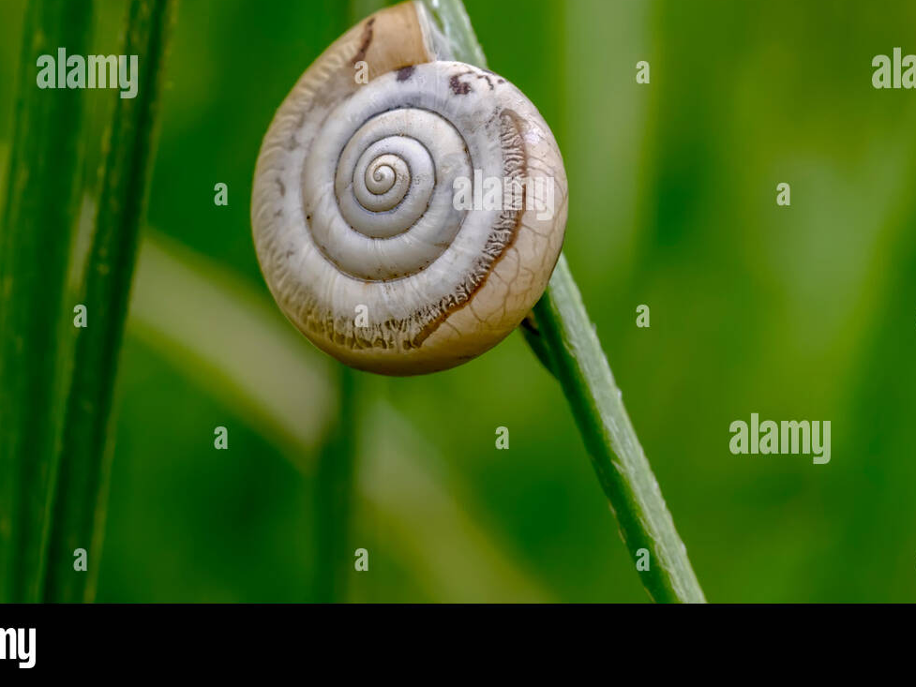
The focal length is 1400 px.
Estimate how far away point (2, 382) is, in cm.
5.0
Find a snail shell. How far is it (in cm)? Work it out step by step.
Position in the image: (405, 201)
Endpoints: (390, 8), (423, 370)
Span in the image = √((423 − 390)² + (370 − 8)²) = 364 px
Physical span ≈ 1.5 cm
Depth = focal length × physical span / span in the image = 1400 × 1.5 / 364 = 5.8 cm
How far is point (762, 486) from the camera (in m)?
0.09
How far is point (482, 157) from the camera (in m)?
0.06
